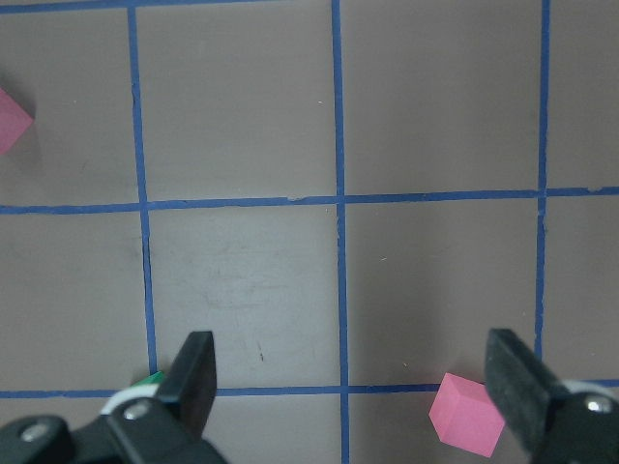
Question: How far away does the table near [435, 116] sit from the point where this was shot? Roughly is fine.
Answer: 21 in.

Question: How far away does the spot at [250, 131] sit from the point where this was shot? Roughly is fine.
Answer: 21 in.

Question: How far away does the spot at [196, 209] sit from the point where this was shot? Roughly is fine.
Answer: 21 in.

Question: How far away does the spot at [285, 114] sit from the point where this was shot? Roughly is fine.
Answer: 21 in.

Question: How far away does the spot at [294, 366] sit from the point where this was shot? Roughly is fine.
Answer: 22 in.

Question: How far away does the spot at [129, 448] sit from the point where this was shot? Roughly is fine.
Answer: 3 in.

